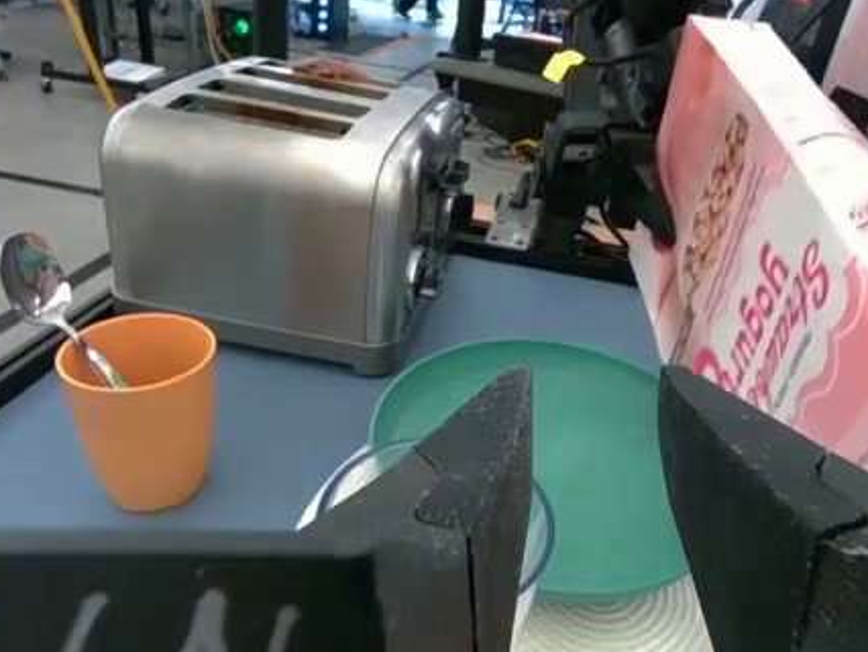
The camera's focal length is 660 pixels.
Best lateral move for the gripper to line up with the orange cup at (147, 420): left.
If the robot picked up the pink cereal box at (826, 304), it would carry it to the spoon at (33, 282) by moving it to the left in the frame.
